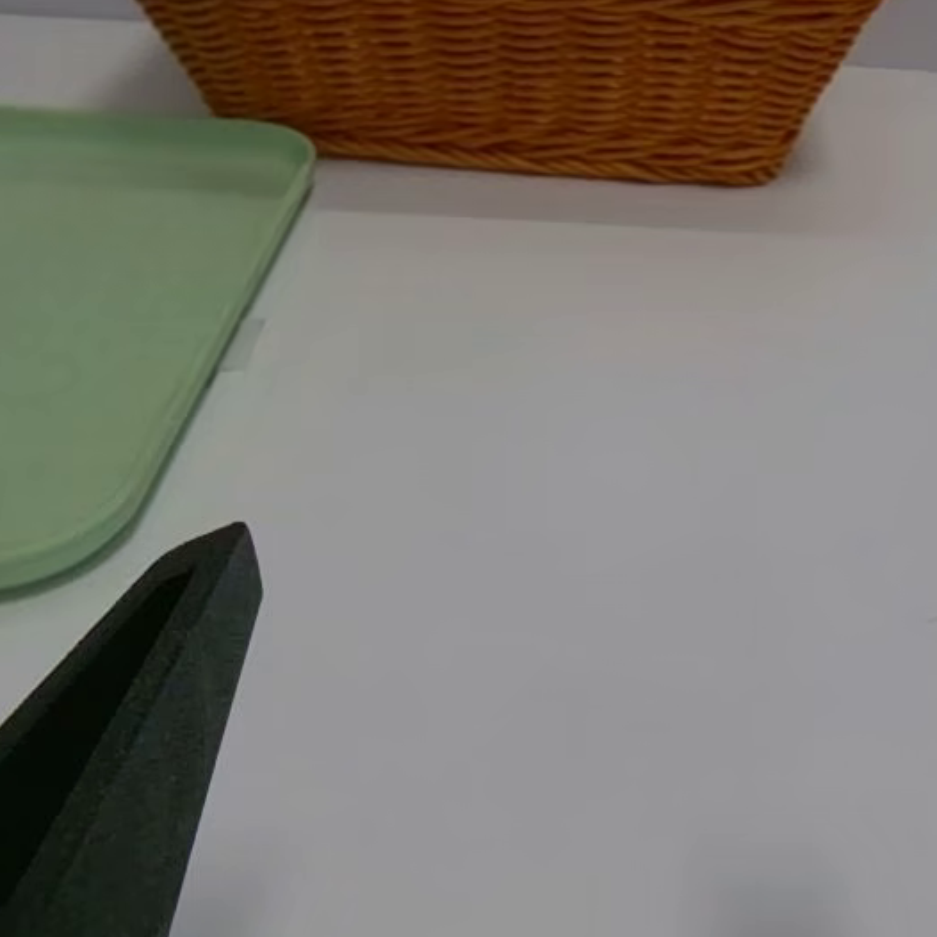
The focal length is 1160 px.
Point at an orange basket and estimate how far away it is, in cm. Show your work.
Location: (606, 70)
Edge pixels: (187, 73), (832, 73)
Apparent size = 832 - 187 = 645 px
Physical size ≈ 24.0 cm
Depth = focal length × physical size / apparent size = 1160 × 24.0 / 645 = 43.2 cm
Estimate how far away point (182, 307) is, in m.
0.361
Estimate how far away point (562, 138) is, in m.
0.441
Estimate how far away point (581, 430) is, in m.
0.326
